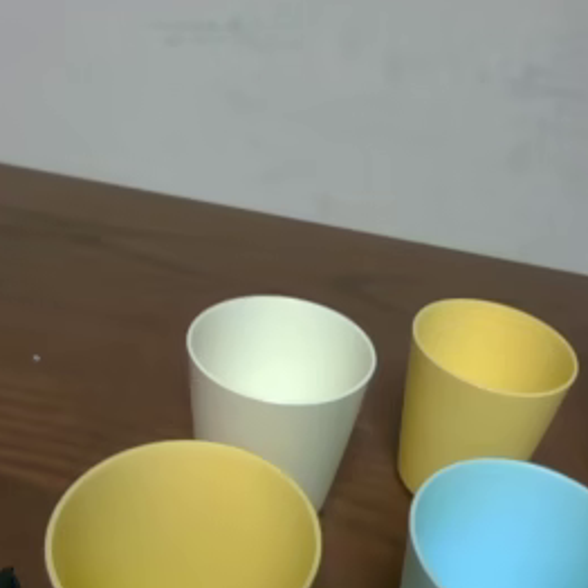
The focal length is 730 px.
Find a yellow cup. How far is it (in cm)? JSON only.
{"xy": [494, 362], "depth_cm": 35.8}
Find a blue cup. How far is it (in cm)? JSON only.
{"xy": [528, 580], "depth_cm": 27.1}
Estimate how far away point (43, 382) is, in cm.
38.2
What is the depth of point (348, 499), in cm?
34.8
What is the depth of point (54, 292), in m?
0.456
